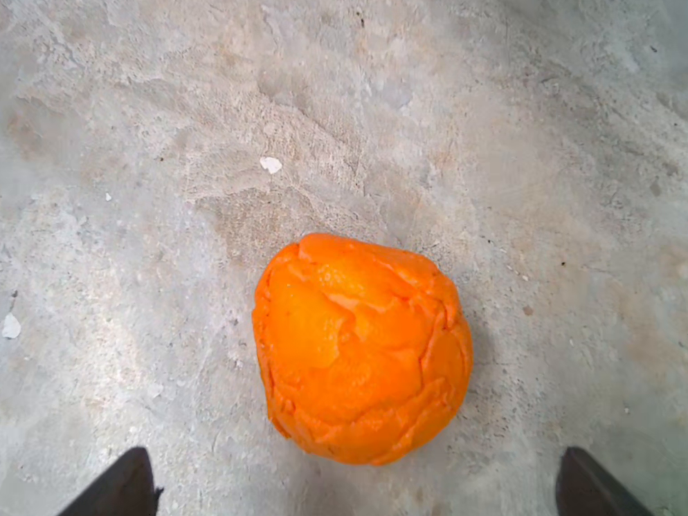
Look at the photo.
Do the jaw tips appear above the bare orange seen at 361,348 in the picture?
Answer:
No.
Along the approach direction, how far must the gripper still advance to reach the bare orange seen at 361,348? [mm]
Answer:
The bare orange seen at 361,348 is 26mm ahead.
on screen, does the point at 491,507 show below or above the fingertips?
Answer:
In the camera image, the point at 491,507 is below the fingertips.
